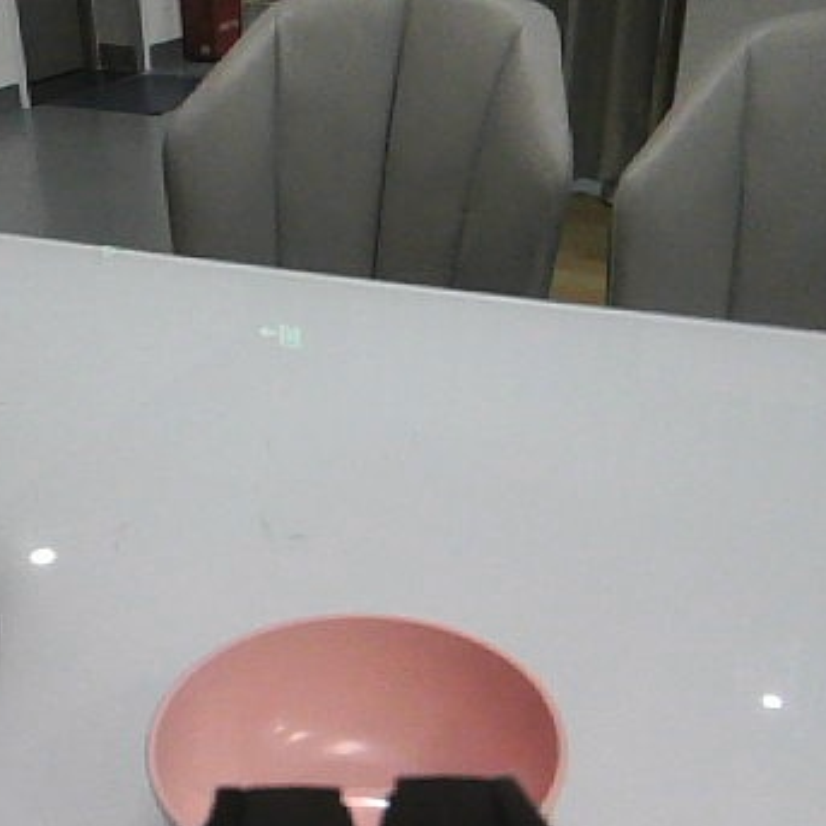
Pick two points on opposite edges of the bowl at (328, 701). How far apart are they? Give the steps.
Physical size ~ 13.2 cm
Edges: (150, 739), (562, 739)
Size in the image = 562 - 150 = 412 px
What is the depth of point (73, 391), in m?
0.763
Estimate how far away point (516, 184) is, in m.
1.274
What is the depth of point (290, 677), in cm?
43.3
